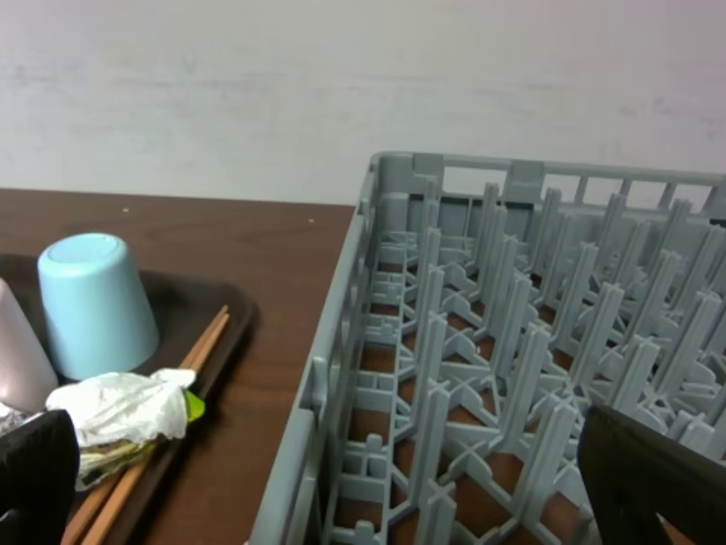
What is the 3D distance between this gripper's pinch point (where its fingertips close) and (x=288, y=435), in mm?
91

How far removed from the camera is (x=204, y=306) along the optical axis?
40.8 cm

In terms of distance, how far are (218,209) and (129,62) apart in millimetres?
190

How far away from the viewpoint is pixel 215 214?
0.575 m

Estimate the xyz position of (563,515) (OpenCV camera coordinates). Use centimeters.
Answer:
(10.6, 12.9, 26.6)

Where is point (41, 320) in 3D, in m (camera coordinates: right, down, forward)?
(-0.263, 0.039, 0.382)

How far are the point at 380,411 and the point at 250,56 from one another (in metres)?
0.410

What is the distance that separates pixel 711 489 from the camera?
0.068m

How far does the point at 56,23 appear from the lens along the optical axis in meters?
0.512

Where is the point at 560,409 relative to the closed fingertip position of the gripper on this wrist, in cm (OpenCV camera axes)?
(9.2, 2.5, 12.4)

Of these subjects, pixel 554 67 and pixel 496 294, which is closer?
pixel 496 294

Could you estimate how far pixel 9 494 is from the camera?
70 millimetres

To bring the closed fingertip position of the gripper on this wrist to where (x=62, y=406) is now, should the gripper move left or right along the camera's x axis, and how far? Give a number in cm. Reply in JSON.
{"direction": "left", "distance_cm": 15.8}

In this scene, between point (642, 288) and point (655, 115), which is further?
point (655, 115)

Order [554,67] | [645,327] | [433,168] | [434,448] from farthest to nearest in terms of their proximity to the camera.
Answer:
[554,67] > [433,168] > [645,327] > [434,448]

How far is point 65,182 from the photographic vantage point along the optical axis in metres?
0.603

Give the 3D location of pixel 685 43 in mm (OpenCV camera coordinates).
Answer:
(326, -232, 516)

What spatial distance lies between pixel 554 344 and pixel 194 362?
274mm

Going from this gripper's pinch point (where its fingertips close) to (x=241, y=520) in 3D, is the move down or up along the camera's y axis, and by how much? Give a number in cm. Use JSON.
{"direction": "down", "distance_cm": 9.6}

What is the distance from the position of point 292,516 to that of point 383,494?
10.9cm

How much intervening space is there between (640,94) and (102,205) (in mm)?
625

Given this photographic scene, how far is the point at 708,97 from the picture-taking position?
1.772ft

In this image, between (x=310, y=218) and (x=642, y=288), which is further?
(x=310, y=218)

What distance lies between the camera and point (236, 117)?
55.9 centimetres

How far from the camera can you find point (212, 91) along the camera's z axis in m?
0.545

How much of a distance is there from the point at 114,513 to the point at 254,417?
3.89 inches

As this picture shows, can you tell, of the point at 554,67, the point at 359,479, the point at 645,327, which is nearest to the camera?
the point at 359,479
